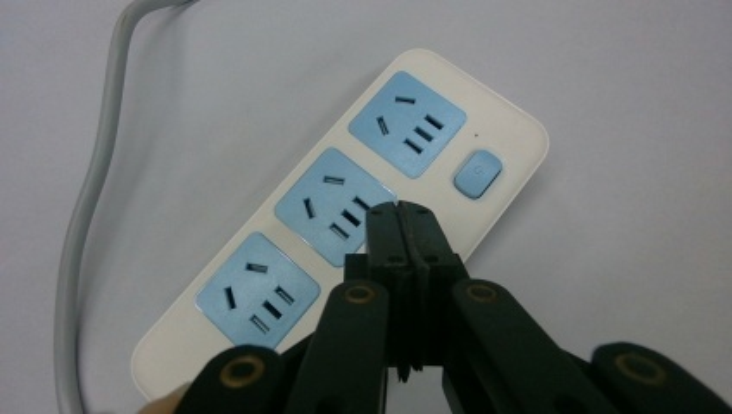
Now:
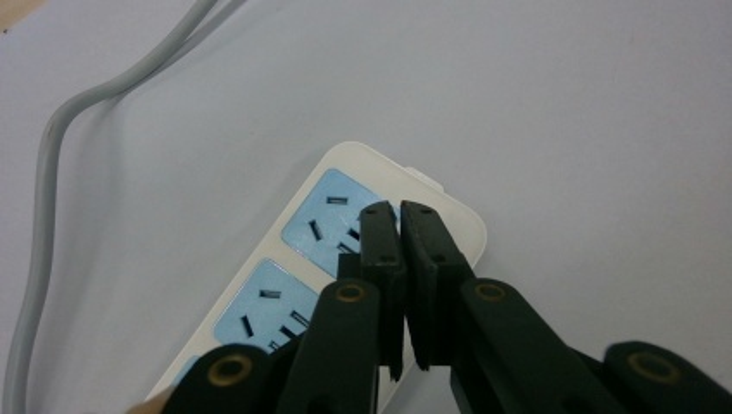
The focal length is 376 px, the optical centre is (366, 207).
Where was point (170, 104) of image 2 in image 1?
[234, 17]
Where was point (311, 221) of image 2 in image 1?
[378, 117]
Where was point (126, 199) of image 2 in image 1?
[186, 100]
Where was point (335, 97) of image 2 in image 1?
[398, 23]
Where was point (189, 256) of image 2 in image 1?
[243, 157]
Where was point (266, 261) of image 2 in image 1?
[331, 150]
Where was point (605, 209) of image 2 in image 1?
[654, 148]
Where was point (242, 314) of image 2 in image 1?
[305, 196]
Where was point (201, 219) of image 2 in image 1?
[258, 124]
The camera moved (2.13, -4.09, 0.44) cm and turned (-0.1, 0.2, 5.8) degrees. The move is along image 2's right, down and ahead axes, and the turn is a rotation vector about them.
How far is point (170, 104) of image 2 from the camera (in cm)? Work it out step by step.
In image 1: (234, 17)
Lens distortion: small
With the camera's turn undone = (234, 17) rotated by (0.1, -0.2, -5.8) degrees = (214, 30)
Shift in y = 30 - 104 = -74 px
Pixels from centre = 30 - 207 = -177 px
Depth = (focal length * move down - pixels from centre * move ahead) / shift = (376 * (-4.09) - (-177) * 0.44) / (-74) = (-1537.84 - (-77.88)) / (-74) = -1459.96 / (-74) = 19.7 cm
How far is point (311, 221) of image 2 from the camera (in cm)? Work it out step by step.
In image 1: (378, 117)
Lens distortion: small
With the camera's turn undone = (378, 117) rotated by (0.1, -0.2, -5.8) degrees = (368, 116)
Shift in y = 116 - 221 = -105 px
Pixels from centre = 116 - 207 = -91 px
Depth = (focal length * move down - pixels from centre * move ahead) / shift = (376 * (-4.09) - (-91) * 0.44) / (-105) = (-1537.84 - (-40.04)) / (-105) = -1497.8 / (-105) = 14.3 cm
